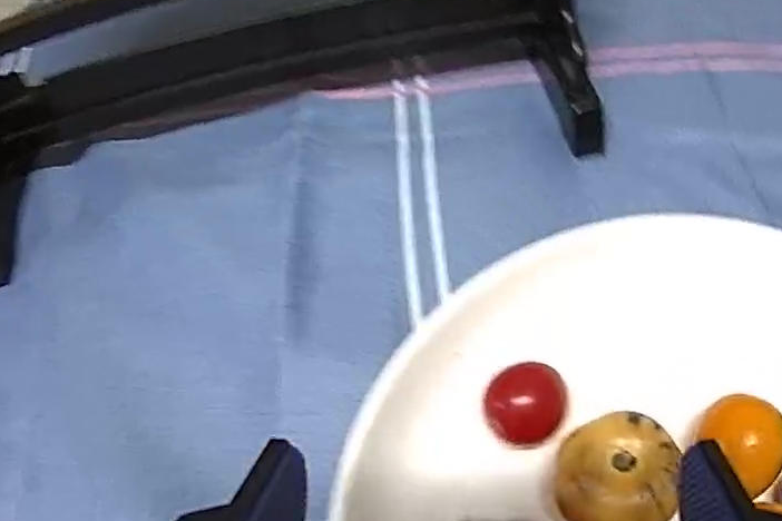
> Which way should the blue cloth at x=154, y=344 be pushed to move it toward the nearest side edge of the photo, right or left?
left
> If the white plate at x=667, y=275 gets towed away from the middle of the image, which side goes first, left or right?
right
